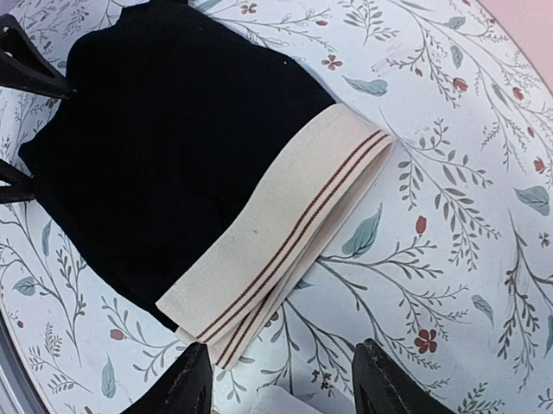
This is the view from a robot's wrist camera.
Q: Let me know the depth of the beige waistband at pixel (285, 224). Use cm. Leave out the unit.
A: 13.8
Q: Tell me how far it is between point (88, 143) and the beige waistband at pixel (285, 224). Use cm. Leave out the unit.
A: 14.5
Q: As seen in the photo, which lies farther from the camera: point (88, 143) or point (478, 345)?
A: point (88, 143)
Q: What's the distance to point (324, 306) from the camera position in cm? Leave out the unit.
A: 14.0
Q: depth from camera for point (279, 95)
Use cm. Leave out the unit.
A: 15.7
Q: Point (431, 89) and point (324, 306): distance in cm? Leave out the unit.
A: 14.6
